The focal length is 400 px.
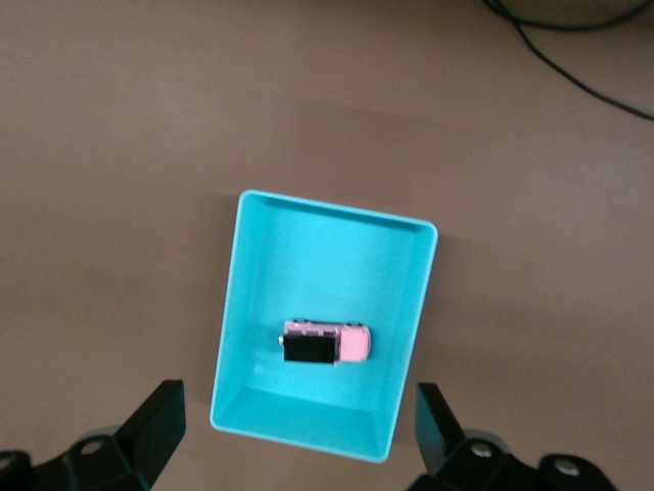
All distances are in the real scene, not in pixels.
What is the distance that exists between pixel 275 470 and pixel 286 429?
6.23 inches

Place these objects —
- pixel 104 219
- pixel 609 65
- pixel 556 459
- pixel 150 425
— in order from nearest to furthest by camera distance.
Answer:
pixel 556 459
pixel 150 425
pixel 609 65
pixel 104 219

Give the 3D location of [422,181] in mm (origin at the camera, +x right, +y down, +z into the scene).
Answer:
(129, -91, 549)

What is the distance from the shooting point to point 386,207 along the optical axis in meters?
0.56

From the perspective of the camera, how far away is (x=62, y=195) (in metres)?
0.59

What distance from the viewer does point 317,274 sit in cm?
57.9

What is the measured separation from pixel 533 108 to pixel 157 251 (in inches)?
22.39

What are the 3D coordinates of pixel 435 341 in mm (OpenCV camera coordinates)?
(156, 138, 579)

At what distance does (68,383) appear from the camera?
0.64 m

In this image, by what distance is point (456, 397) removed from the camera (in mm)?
589

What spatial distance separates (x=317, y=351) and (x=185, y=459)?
311 millimetres

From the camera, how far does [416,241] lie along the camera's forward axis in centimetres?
53.7

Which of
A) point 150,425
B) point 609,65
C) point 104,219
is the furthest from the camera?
point 104,219

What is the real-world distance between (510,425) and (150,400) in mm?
605

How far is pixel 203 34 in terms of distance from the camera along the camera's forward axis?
21.37 inches

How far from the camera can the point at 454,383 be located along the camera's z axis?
0.59 m

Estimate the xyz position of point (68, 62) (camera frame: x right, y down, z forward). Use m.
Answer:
(-0.374, -0.264, 0.562)

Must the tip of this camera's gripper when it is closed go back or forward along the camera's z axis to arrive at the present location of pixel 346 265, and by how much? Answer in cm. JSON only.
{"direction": "forward", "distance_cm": 41.0}

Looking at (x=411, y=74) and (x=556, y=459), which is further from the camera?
(x=411, y=74)

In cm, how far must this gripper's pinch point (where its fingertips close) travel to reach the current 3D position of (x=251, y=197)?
34.8

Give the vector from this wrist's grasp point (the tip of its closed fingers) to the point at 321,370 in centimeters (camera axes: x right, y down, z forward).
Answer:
(-0.2, 12.7, 43.5)

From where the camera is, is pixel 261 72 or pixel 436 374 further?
pixel 436 374

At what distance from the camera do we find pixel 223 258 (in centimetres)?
58.7

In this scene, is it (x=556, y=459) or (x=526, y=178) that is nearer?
(x=556, y=459)

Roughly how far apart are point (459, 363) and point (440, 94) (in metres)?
0.38

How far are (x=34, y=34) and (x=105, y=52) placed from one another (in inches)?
4.20

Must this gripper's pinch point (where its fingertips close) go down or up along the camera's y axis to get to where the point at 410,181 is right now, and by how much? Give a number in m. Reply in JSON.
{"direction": "up", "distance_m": 0.151}
